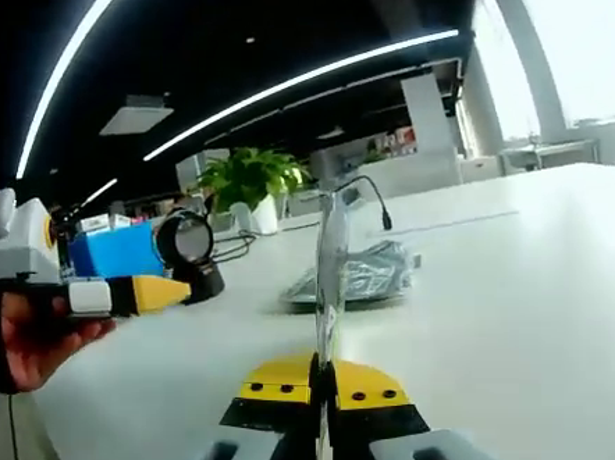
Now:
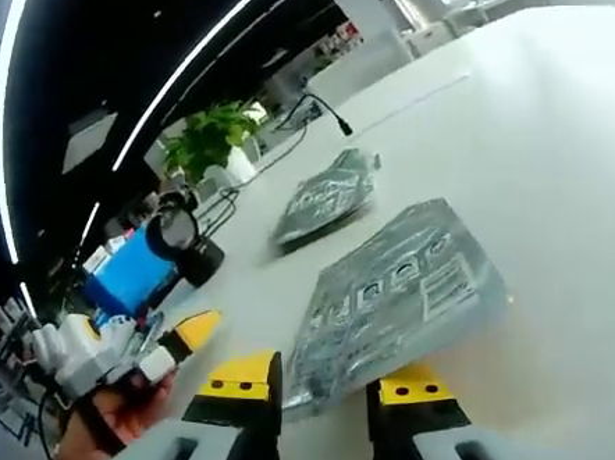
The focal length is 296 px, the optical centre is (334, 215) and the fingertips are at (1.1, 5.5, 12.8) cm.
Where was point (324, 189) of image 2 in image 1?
[356, 269]
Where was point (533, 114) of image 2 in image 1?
[567, 261]
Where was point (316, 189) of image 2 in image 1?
[347, 266]
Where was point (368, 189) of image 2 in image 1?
[403, 284]
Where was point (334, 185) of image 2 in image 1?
[367, 268]
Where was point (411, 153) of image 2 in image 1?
[452, 264]
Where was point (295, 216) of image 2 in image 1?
[316, 282]
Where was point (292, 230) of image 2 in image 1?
[310, 293]
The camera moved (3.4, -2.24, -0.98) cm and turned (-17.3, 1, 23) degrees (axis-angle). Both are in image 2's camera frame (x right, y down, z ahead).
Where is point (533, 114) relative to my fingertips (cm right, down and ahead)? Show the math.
Same point in image 1: (567, 261)
Lens distortion: too large to triangulate
Depth by eye ≈ 22.0 cm
Right of the camera ≈ 18.7 cm
Down from the camera ≈ -9.5 cm
Offset = (right, down, depth) − fingertips = (18.7, -9.5, 22.0) − (1.1, 5.5, 12.8) = (17.6, -15.0, 9.2) cm
Between the fingers? no
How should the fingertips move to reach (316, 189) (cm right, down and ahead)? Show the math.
Same point in image 1: (347, 266)
Lens distortion: small
Corrected for the turn = (347, 266) rotated by (17.3, -1, -23) degrees = (343, 170)
Disparity in x = 343 − 316 = 27 px
Pixels from centre = 343 − 334 = 9 px
Depth = (focal length × move right − pixels from centre × move ahead) ÷ disparity = (296 × 3.4 − 9 × (-0.98)) ÷ 27 = (1006.4 − (-8.82)) ÷ 27 = 1015.22 ÷ 27 = 37.6 cm
Right of the camera = (x − centre x) × depth ÷ focal length = (316 − 334) × 37.6 ÷ 296 = -2.3 cm
Down from the camera = (y − centre y) × depth ÷ focal length = (189 − 215) × 37.6 ÷ 296 = -3.3 cm
Offset = (right, down, depth) − fingertips = (-2.3, -3.3, 37.6) − (1.1, 5.5, 12.8) = (-3.4, -8.8, 24.8) cm
Between the fingers? no
